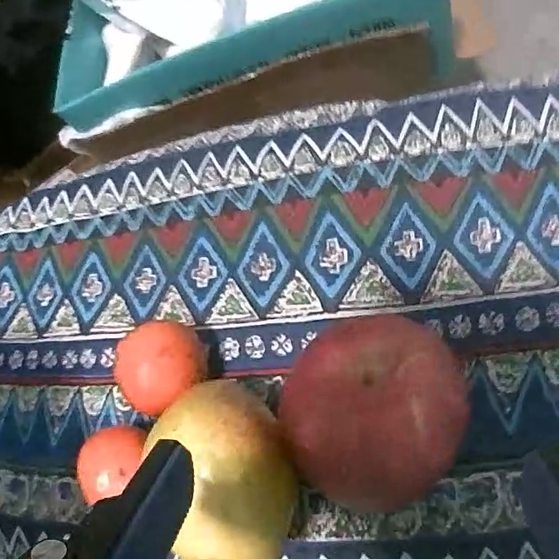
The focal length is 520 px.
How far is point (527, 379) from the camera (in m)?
0.221
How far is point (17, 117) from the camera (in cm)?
60.3
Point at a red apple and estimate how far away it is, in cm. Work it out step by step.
Location: (373, 406)
Endpoints: (322, 491), (429, 330)
Apparent span = √((429 − 322)² + (491 − 330)²) = 193 px
Physical span ≈ 6.9 cm
Depth = focal length × physical span ÷ apparent span = 520 × 6.9 ÷ 193 = 18.6 cm
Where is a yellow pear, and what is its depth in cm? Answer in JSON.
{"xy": [243, 500], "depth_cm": 17.0}
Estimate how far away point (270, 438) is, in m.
0.185
